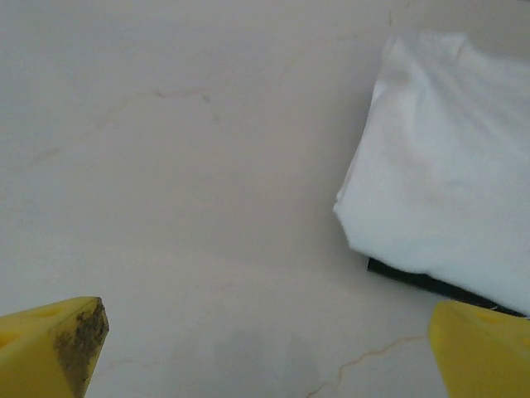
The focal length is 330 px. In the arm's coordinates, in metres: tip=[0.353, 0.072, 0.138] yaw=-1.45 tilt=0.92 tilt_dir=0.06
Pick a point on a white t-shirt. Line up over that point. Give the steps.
White t-shirt: pixel (447, 191)
Spot straight below the gripper: (251, 337)
Offset right in the image ≈ 0.103 m
Offset up in the image ≈ 0.071 m
Image right, in the arm's axes = (cos(yaw), sin(yaw)) = (cos(-1.45), sin(-1.45)) = (0.121, -0.993)
Image up, in the arm's axes = (-sin(yaw), cos(yaw)) = (0.993, 0.121)
Move = offset right × image right + offset up × image up = 0.103 × (0.121, -0.993) + 0.071 × (0.993, 0.121) = (0.083, -0.094) m
New position = tip + move = (0.353, 0.072) + (0.083, -0.094) = (0.436, -0.022) m
Length of the move = √(0.083² + (-0.094)²) = 0.125 m
Already lined up (within 0.02 m)? 0.125 ≥ 0.02, so no
